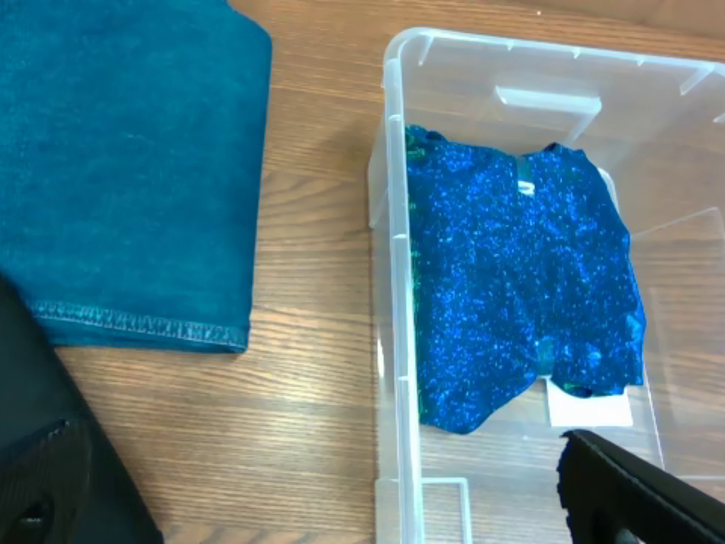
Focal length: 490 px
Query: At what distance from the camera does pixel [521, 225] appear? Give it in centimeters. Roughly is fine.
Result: 40 cm, roughly.
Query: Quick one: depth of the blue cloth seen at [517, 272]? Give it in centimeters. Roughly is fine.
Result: About 39 cm.
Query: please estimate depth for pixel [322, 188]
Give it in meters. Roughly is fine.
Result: It's 0.43 m away.
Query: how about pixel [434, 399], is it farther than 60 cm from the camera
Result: no
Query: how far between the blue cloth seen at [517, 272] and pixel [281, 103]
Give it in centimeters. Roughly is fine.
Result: Estimated: 26 cm.
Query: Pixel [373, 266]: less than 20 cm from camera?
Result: no
